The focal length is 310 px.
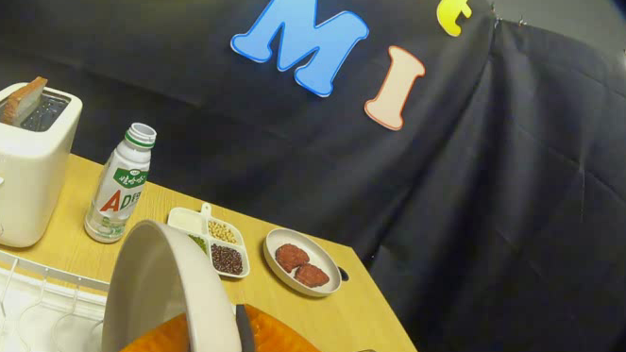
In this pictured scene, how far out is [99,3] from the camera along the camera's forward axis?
426 mm

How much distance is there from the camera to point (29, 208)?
0.22 meters

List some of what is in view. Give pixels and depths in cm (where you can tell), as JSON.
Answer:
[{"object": "plate", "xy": [170, 310]}, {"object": "cream toaster", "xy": [12, 168], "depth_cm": 18.6}, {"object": "bottle", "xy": [122, 186], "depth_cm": 31.5}, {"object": "light wooden table", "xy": [349, 318], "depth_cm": 55.9}, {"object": "small oval saucer", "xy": [329, 287], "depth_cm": 59.2}, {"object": "divided white dish", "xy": [221, 236], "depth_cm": 53.1}]

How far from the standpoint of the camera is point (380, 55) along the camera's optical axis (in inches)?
34.30

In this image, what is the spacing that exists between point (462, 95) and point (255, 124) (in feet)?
2.82

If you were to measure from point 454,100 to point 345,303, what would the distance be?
94.6cm

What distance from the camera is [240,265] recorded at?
492mm

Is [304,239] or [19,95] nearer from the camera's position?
[19,95]

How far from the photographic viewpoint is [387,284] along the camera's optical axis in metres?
1.10

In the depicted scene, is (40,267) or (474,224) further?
(474,224)

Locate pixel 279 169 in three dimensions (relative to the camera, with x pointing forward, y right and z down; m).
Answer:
(0.877, -0.093, -0.022)

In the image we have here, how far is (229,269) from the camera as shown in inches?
18.37

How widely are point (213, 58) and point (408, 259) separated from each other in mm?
992

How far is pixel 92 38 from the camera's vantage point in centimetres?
45.8

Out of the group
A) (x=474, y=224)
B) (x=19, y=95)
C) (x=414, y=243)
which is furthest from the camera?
(x=414, y=243)

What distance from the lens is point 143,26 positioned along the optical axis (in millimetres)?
510

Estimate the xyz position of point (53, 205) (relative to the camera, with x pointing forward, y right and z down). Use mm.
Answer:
(298, -334, 42)

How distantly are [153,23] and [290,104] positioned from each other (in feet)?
1.36
